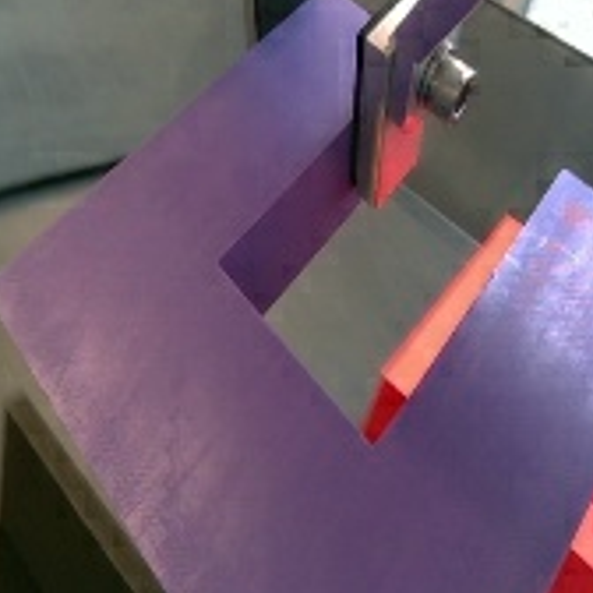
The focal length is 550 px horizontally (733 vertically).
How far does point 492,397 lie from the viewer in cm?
13.1

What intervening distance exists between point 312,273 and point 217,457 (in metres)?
0.257

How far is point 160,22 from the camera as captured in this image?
1.377 feet

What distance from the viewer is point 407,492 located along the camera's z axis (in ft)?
0.401

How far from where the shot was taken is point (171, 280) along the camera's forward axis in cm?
14.4

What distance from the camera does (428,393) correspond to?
13.2 cm

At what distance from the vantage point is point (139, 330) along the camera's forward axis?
13.9 cm

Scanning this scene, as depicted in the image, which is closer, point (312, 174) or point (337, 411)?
point (337, 411)

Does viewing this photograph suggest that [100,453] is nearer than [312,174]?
Yes

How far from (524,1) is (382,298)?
1.002 feet

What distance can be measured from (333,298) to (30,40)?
0.228 m

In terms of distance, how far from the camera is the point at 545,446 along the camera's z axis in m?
0.126

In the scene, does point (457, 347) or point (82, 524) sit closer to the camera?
point (457, 347)

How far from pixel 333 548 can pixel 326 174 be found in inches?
3.38

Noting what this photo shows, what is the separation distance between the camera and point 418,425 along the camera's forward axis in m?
0.129

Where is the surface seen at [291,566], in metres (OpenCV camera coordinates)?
(-0.001, 0.041, 0.117)

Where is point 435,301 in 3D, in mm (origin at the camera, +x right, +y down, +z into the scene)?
(104, 2, 412)

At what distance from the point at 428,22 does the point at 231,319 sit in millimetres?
80

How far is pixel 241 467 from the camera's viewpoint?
0.408ft

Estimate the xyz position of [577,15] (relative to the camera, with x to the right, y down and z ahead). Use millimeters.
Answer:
(283, -212, 533)

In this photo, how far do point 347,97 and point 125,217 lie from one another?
0.073 m
